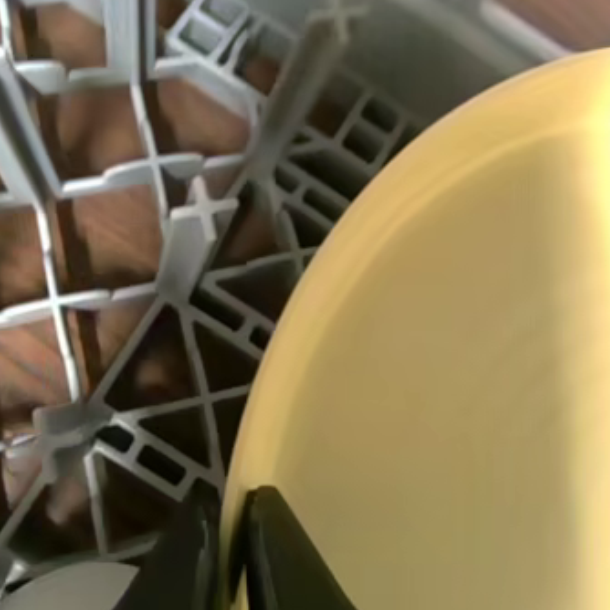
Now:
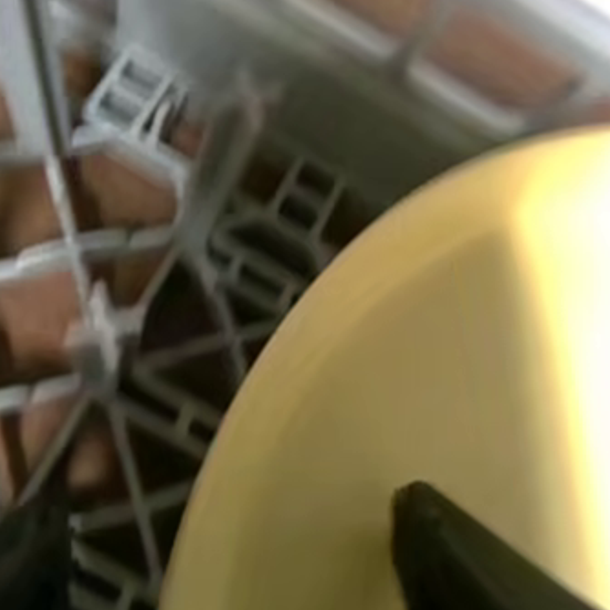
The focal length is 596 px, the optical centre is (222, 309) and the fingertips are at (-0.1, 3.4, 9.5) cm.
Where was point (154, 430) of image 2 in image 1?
[220, 333]
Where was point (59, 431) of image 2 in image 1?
[132, 334]
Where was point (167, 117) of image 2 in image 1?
[244, 46]
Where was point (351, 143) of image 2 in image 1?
[419, 76]
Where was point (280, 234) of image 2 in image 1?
[344, 163]
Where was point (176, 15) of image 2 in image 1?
out of view
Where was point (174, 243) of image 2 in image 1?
[245, 169]
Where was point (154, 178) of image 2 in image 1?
[230, 105]
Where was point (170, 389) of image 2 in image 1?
[236, 301]
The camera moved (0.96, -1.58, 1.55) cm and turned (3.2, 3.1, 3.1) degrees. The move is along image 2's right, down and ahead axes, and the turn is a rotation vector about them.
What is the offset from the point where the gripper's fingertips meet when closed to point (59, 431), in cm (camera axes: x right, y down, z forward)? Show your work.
In image 1: (132, 334)
Lens distortion: small
Corrected for the turn = (132, 334) rotated by (-3.2, -3.1, -3.1) degrees = (101, 374)
Shift in y = 374 - 431 = -57 px
Pixels from centre = 374 - 309 = 65 px
Depth = (focal length * move down - pixels from centre * move ahead) / shift = (596 * (-1.58) - 65 * 1.55) / (-57) = (-941.68 - 100.75) / (-57) = -1042.43 / (-57) = 18.3 cm
Right of the camera = (x - centre x) * depth / focal length = (59 - 222) * 18.3 / 596 = -5.0 cm
Down from the camera = (y - centre y) * depth / focal length = (431 - 309) * 18.3 / 596 = 3.7 cm
From the fingertips = (right, down, depth) - fingertips = (-5.0, 3.7, 18.3) - (-0.1, 3.4, 9.5) = (-4.9, 0.3, 8.8) cm
If I closed now, would that point be between the fingertips? no
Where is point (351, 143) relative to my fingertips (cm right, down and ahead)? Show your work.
In image 1: (419, 76)
Lens distortion: small
Corrected for the turn = (419, 76) rotated by (-3.2, -3.1, -3.1) degrees = (369, 108)
Shift in y = 108 - 143 = -35 px
Pixels from centre = 108 - 309 = -201 px
Depth = (focal length * move down - pixels from centre * move ahead) / shift = (596 * (-1.58) - (-201) * 1.55) / (-35) = (-941.68 - (-311.55)) / (-35) = -630.13 / (-35) = 18.0 cm
Right of the camera = (x - centre x) * depth / focal length = (351 - 222) * 18.0 / 596 = 3.9 cm
Down from the camera = (y - centre y) * depth / focal length = (143 - 309) * 18.0 / 596 = -5.0 cm
From the fingertips = (right, down, depth) - fingertips = (3.9, -5.0, 18.0) - (-0.1, 3.4, 9.5) = (4.0, -8.4, 8.5) cm
If I closed now, would that point be between the fingertips? no
